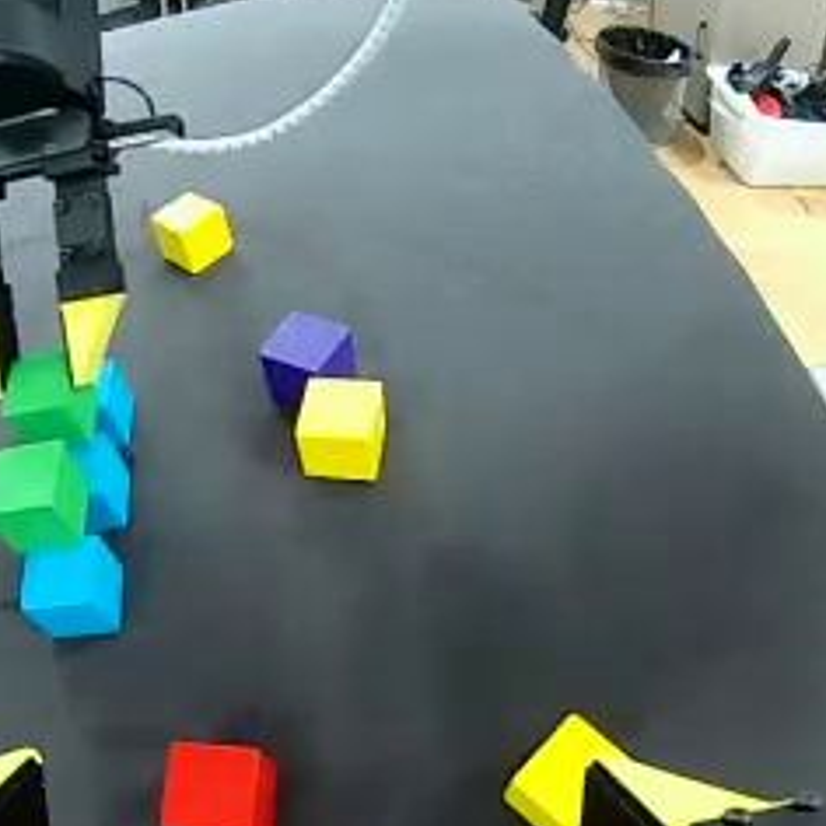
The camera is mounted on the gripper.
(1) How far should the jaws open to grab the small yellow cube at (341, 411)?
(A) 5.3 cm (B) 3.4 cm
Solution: B
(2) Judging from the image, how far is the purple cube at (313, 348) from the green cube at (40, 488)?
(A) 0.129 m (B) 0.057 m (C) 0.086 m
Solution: A
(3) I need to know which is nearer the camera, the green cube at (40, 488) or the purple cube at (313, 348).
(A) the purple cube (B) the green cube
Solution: B
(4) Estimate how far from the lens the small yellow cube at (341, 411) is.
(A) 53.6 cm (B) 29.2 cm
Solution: B
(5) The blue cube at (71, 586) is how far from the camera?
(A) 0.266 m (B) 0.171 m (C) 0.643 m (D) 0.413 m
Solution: A
